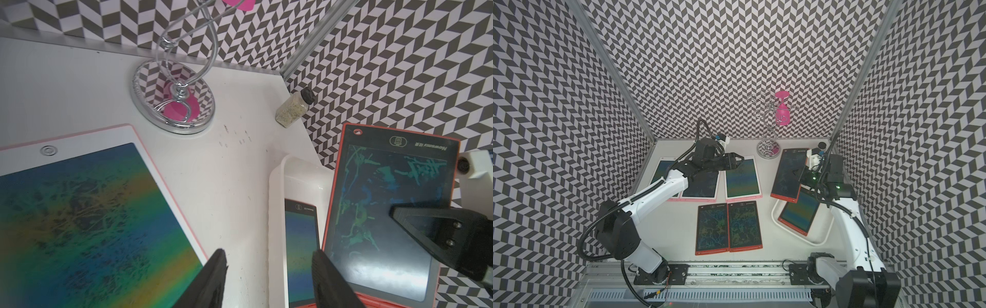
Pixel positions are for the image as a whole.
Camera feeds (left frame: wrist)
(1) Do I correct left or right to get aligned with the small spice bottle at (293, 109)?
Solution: right
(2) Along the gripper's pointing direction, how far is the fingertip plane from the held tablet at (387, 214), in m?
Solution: around 0.104 m
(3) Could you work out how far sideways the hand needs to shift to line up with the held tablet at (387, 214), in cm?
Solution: right: 16.1 cm
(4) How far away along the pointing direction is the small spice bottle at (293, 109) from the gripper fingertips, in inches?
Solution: around 16.9 in
